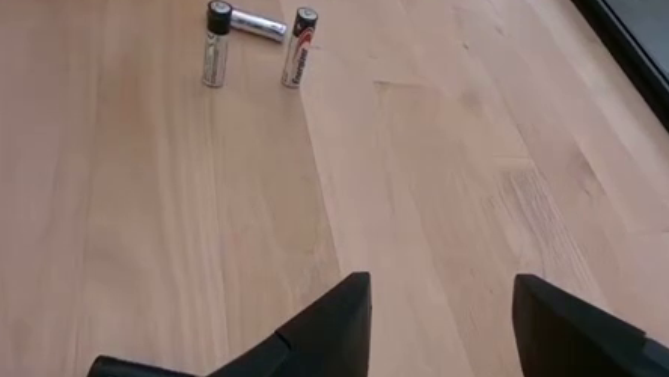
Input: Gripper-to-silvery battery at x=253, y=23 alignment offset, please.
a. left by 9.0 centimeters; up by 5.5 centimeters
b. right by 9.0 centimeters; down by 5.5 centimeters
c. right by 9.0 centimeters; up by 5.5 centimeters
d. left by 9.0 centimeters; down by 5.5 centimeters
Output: a.
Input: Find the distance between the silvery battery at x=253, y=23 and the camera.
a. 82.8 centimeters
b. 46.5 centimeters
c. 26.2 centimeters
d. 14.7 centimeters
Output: c.
